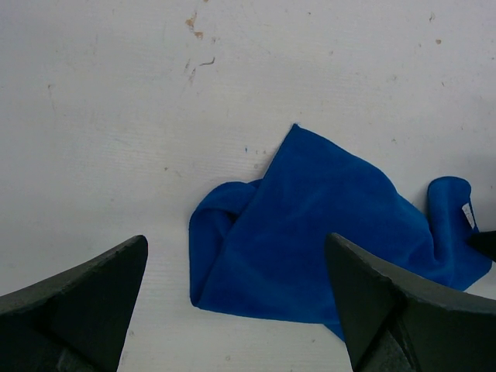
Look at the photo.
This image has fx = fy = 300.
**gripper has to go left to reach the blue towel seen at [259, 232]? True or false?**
false

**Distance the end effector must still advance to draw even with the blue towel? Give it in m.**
0.073m

